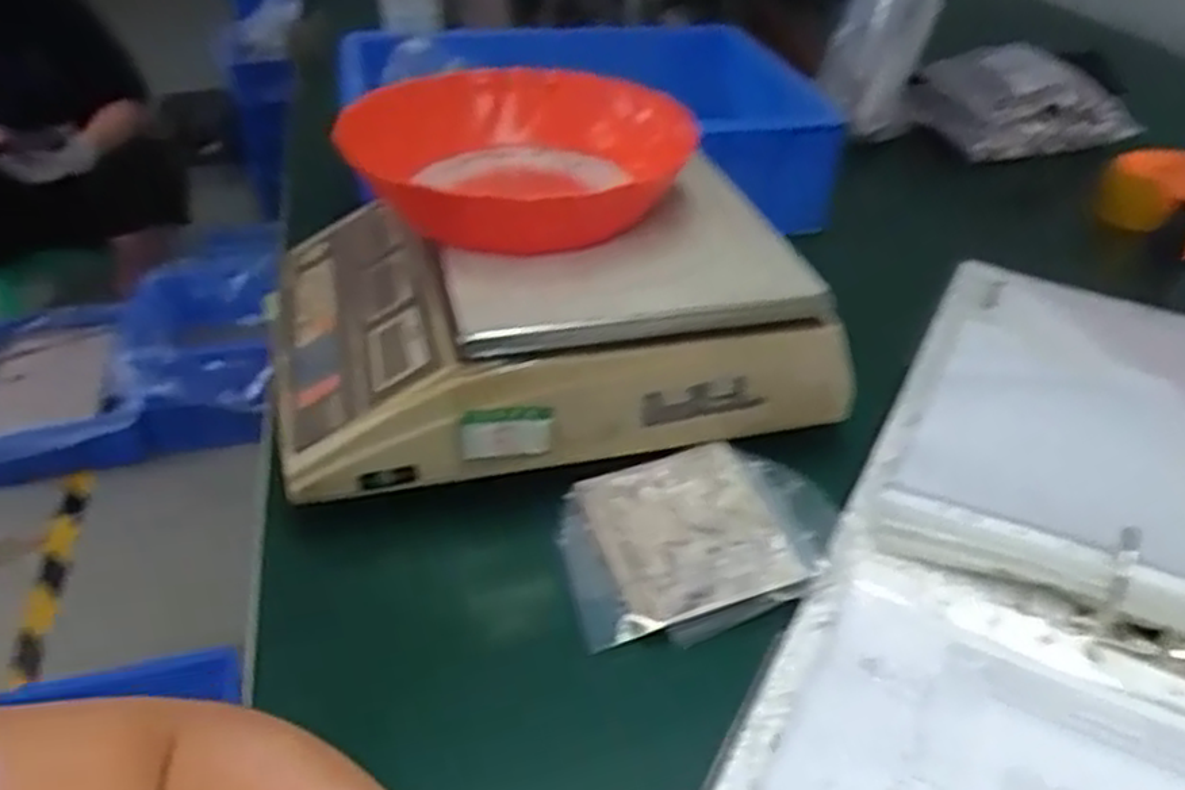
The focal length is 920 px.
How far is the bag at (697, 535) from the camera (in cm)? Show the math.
Endpoints: (568, 584), (835, 504)
Actual size ≈ 15.3 cm
Size in pixels = √((835 − 568)² + (584 − 504)²) = 279 px
Distance from the camera = focal length × actual size / size in pixels = 920 × 15.3 / 279 = 50.5 cm
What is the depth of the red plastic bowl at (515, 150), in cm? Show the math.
Endpoints: (331, 140), (698, 140)
Actual size ≈ 23.8 cm
Size in pixels = 698 − 331 = 367 px
Distance from the camera = focal length × actual size / size in pixels = 920 × 23.8 / 367 = 59.7 cm
